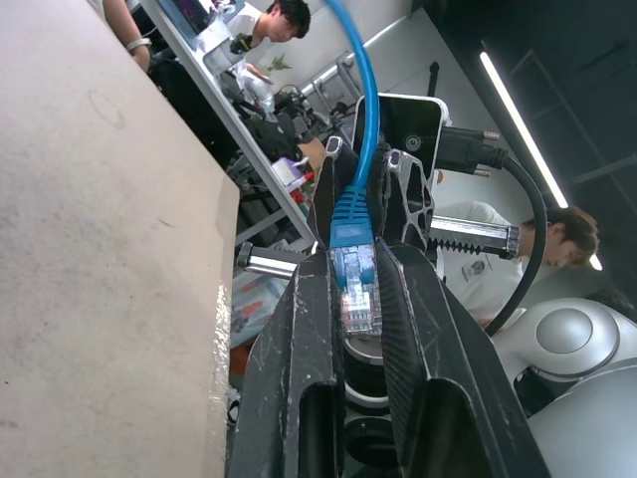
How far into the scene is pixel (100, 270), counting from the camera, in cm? 31.9
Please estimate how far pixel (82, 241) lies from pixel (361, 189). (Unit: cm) 29.7
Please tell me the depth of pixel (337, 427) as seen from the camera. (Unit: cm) 6.4
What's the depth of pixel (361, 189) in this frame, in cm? 10.3
